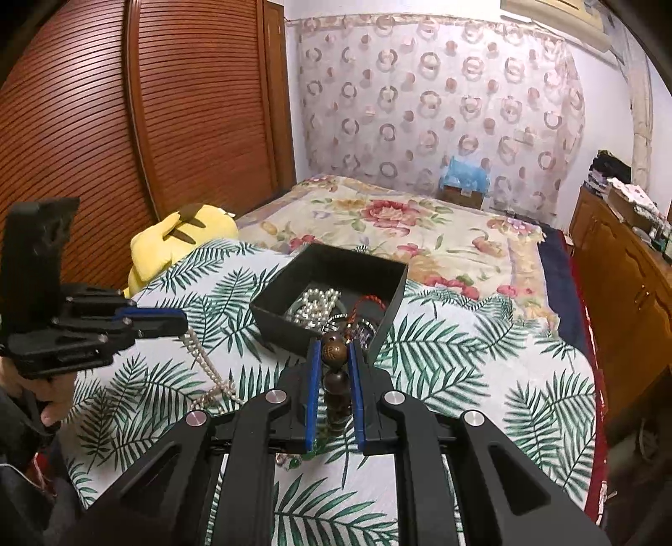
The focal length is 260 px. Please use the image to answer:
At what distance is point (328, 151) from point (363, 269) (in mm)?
2096

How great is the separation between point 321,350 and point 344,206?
1.174m

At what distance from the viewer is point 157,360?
0.848 feet

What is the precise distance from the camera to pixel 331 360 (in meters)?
0.115

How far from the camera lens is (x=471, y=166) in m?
1.600

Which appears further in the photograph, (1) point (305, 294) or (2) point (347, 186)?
(2) point (347, 186)

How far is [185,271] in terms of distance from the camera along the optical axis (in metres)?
0.402

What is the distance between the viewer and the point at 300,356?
265mm

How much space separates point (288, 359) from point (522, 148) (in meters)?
2.047

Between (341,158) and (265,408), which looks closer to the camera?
(265,408)

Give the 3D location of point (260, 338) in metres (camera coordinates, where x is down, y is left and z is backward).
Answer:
(0.064, 0.086, -0.286)

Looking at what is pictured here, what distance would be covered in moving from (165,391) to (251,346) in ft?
0.395

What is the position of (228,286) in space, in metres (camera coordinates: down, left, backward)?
(0.005, 0.157, -0.360)

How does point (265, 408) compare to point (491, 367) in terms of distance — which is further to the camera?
point (491, 367)

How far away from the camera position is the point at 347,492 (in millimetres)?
157

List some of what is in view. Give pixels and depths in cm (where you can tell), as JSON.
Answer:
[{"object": "pearl necklace", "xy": [210, 370]}, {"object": "open black box", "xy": [332, 294], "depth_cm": 30.8}, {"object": "blue-wrapped box", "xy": [464, 181], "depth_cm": 162.8}, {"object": "brown louvered wardrobe", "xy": [126, 126]}, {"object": "bed", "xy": [483, 378], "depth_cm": 22.4}, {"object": "cream floral quilt", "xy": [420, 219], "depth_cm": 110.3}]

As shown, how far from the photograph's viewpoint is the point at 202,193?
936mm

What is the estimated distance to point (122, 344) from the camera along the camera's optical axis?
0.121 metres
